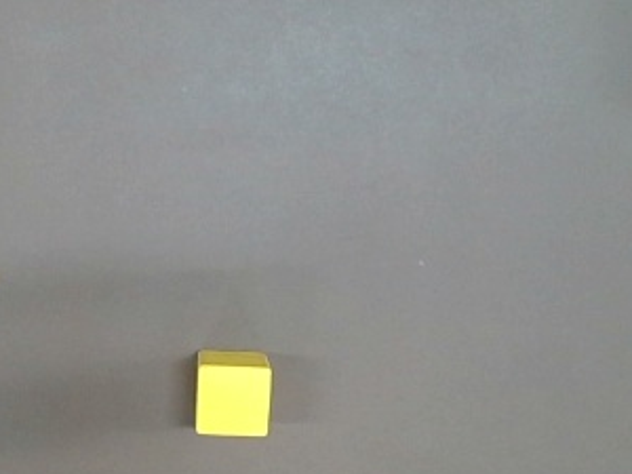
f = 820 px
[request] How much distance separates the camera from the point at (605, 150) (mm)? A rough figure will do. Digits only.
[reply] 610
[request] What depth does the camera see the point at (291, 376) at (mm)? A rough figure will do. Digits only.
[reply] 599
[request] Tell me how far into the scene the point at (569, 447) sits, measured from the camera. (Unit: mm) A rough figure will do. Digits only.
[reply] 634
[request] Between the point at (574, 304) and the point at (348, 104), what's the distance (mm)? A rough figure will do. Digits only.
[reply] 219
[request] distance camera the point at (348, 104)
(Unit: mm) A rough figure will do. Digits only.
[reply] 581
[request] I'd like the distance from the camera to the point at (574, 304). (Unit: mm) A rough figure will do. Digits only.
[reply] 621
